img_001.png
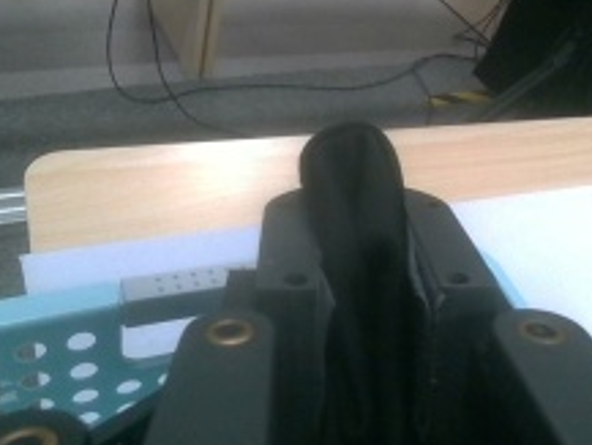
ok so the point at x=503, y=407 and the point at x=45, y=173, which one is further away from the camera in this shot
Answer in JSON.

{"answer": "point at x=45, y=173"}

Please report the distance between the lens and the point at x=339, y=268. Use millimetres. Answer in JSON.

{"answer_mm": 88}

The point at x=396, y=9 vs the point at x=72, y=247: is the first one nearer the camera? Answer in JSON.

{"answer": false}

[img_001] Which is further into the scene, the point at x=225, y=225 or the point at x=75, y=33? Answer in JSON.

{"answer": "point at x=75, y=33"}

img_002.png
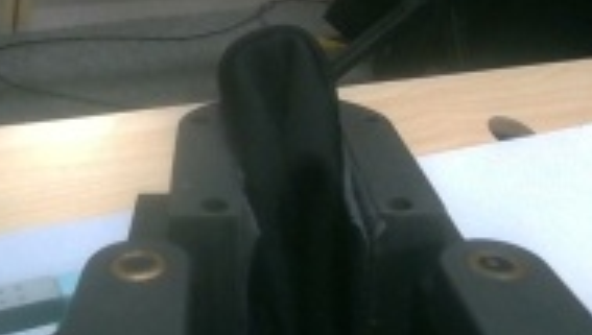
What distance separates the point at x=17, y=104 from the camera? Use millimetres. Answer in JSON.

{"answer_mm": 1314}

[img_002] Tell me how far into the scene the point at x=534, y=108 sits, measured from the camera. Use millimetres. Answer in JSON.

{"answer_mm": 647}

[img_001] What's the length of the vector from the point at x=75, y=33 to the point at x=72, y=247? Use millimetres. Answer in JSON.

{"answer_mm": 1407}

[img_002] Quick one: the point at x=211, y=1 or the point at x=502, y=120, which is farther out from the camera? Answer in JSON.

{"answer": "point at x=211, y=1"}

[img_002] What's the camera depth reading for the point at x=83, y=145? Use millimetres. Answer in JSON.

{"answer_mm": 416}

